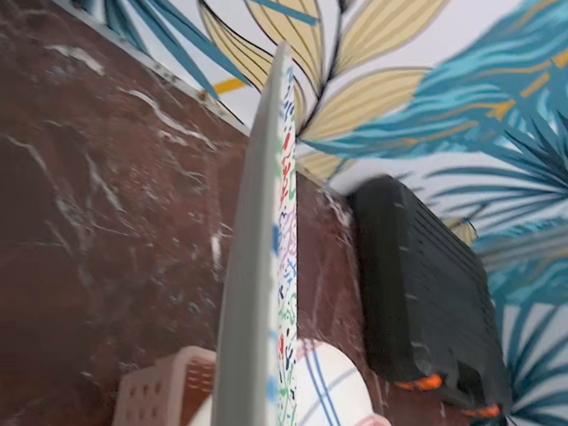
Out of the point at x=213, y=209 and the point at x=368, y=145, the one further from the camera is the point at x=368, y=145.
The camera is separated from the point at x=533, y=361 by 93 centimetres.
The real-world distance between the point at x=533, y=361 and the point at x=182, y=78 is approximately 78 centimetres.
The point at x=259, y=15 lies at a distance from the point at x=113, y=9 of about 15 centimetres.
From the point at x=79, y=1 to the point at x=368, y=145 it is 42 centimetres.
